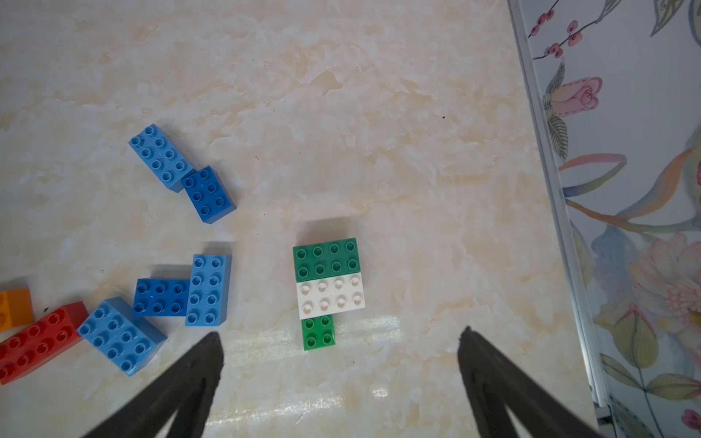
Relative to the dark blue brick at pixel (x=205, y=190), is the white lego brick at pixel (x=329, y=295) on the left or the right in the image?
right

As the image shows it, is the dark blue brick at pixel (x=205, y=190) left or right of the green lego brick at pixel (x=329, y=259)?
left

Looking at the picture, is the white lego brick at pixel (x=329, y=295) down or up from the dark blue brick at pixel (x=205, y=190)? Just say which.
down

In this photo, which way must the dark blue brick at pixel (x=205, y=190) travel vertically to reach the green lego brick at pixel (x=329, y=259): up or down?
down

